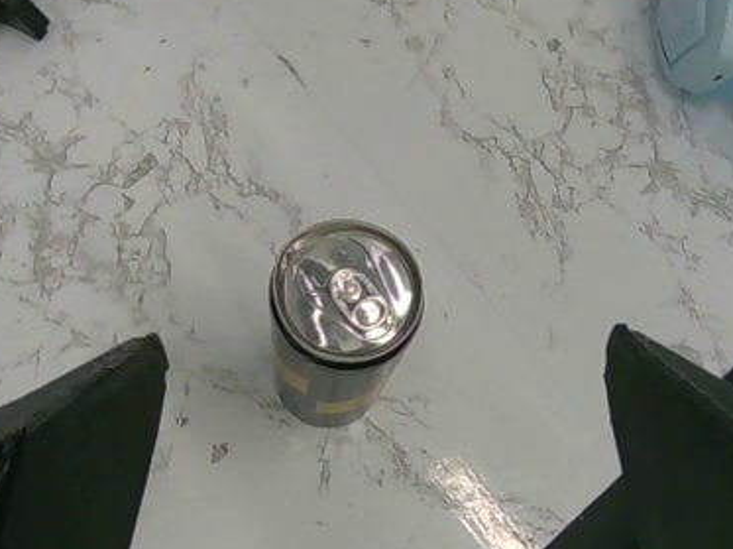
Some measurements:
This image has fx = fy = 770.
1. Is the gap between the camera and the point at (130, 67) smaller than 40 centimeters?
no
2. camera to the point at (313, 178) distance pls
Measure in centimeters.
45.6
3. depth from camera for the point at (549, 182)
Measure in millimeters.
473
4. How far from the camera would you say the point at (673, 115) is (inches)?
19.8
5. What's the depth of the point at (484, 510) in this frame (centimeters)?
39.6
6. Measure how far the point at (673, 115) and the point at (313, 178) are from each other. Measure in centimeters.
24.5
